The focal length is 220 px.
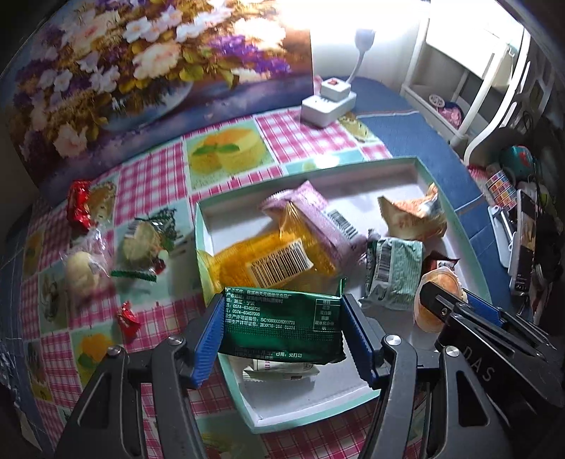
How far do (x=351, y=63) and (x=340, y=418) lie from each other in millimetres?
653

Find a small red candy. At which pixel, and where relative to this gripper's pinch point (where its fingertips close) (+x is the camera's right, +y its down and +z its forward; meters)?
(127, 320), offset (-0.166, 0.049, 0.049)

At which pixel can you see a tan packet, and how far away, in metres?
(413, 215), 0.187 metres

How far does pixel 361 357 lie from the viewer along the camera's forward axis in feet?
0.246

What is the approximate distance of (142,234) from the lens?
213 mm

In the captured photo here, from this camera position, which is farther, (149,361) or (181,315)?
(181,315)

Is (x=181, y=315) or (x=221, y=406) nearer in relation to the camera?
(x=221, y=406)

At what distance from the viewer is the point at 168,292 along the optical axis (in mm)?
207

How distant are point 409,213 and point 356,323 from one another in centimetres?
15.4

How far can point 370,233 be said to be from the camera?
197 mm

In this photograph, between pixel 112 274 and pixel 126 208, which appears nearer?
pixel 112 274

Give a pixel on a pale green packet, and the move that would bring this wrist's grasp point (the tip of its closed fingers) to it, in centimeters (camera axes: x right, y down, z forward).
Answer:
(396,272), offset (10.2, -0.8, 4.3)

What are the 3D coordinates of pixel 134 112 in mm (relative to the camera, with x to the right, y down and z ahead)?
(-236, -207, 239)

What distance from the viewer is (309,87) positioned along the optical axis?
30.7 centimetres

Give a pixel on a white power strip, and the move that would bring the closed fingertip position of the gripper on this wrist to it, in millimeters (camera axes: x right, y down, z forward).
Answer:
(328, 102), offset (76, -258, 159)

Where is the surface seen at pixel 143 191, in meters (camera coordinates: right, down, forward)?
(-0.199, -0.073, 0.261)

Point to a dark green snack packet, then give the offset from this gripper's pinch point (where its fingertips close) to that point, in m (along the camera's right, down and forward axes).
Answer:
(283, 325), offset (0.001, 0.009, -0.023)

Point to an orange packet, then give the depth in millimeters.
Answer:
(268, 261), 159 millimeters

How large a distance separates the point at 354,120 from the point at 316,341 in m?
0.355

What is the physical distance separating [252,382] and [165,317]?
0.111 meters

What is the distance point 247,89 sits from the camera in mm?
284

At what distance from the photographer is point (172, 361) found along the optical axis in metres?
0.059

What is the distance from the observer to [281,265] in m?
0.161
